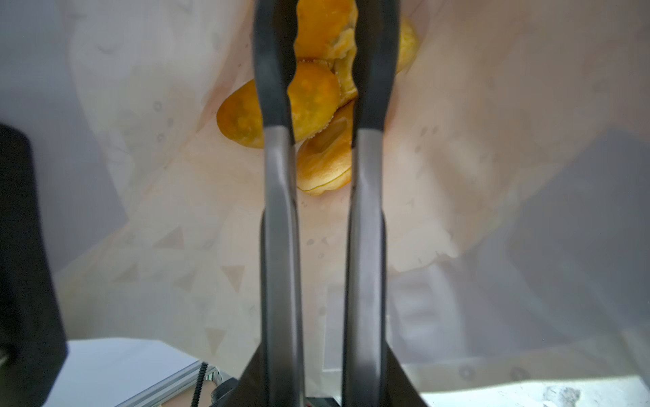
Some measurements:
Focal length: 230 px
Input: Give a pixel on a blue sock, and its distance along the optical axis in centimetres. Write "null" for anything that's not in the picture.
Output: null
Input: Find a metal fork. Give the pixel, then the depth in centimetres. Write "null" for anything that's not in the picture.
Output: null
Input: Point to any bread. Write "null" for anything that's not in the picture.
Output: (x=311, y=95)
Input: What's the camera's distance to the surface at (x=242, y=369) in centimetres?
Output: 12.7
